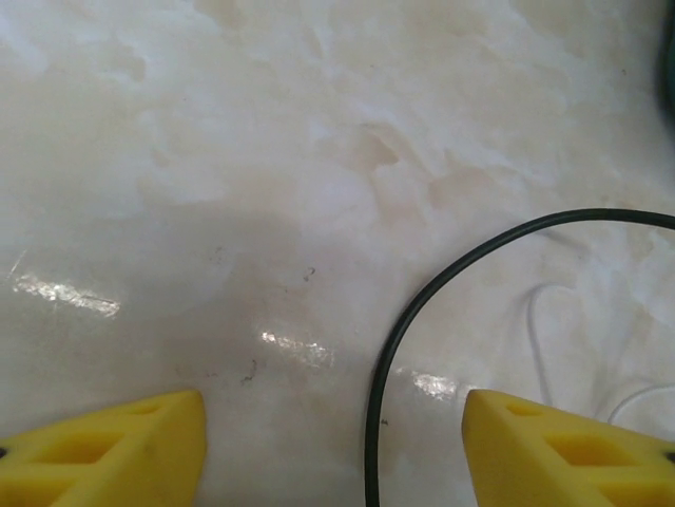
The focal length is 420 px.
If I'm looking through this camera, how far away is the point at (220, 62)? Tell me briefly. The distance between the lens and the point at (220, 62) is 11 centimetres.
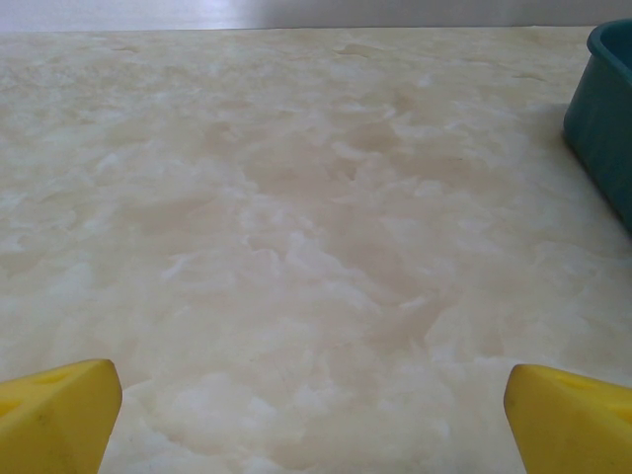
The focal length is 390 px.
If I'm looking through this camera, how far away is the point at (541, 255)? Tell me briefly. The distance between the lens and the point at (541, 255) is 20 centimetres.
